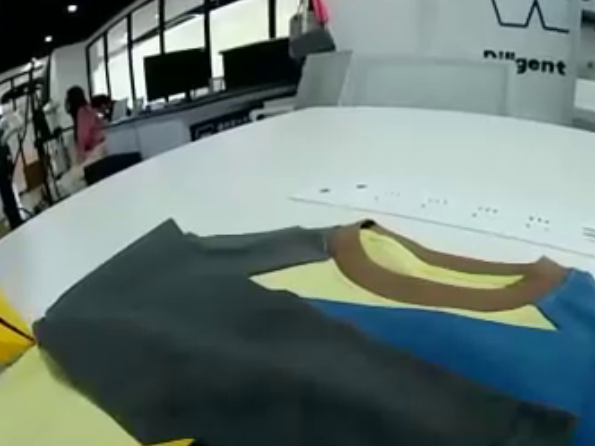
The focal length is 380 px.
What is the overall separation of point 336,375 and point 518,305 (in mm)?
96

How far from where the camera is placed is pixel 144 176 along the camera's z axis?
56.0 cm

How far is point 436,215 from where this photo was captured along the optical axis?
0.883 ft

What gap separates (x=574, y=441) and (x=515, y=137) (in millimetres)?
557

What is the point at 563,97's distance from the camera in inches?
71.86

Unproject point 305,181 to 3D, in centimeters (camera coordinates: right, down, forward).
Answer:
(0.7, -4.2, 38.5)

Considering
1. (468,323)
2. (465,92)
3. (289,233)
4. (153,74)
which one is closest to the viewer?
(468,323)

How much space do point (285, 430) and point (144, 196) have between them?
401mm

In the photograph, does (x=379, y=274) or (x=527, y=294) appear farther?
(x=379, y=274)

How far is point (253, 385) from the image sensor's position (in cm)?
13.6

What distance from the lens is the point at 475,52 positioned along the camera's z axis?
2074mm

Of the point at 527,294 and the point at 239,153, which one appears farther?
the point at 239,153

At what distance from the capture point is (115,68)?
5.27 metres

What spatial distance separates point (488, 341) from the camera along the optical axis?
0.13m

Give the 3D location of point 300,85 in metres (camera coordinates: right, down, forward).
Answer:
(-0.024, -0.864, 2.278)

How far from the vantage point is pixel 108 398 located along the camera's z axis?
145mm

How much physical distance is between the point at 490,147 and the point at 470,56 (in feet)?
6.82

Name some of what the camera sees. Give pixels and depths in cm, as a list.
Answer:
- brown collar (431, 278): 18.7 cm
- long white strip (475, 214): 26.6 cm
